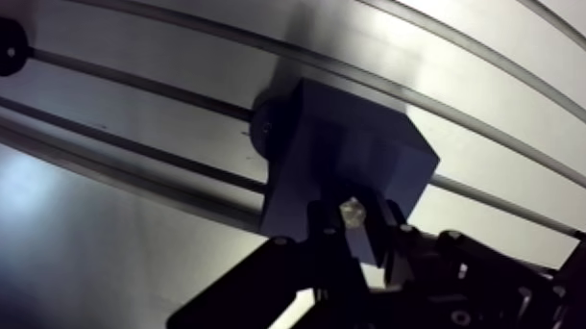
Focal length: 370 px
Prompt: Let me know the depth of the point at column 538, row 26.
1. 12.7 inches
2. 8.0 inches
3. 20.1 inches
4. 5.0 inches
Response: 2.

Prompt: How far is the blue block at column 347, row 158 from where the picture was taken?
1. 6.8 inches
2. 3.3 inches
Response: 1.

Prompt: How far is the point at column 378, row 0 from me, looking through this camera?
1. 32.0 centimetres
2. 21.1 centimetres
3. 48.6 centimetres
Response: 2.

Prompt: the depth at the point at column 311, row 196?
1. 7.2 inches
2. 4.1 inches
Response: 1.

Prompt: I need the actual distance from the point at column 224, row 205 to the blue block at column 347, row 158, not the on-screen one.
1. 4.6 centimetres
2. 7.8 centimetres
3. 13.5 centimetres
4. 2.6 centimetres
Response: 3.

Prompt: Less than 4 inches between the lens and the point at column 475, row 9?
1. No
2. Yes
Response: 1.

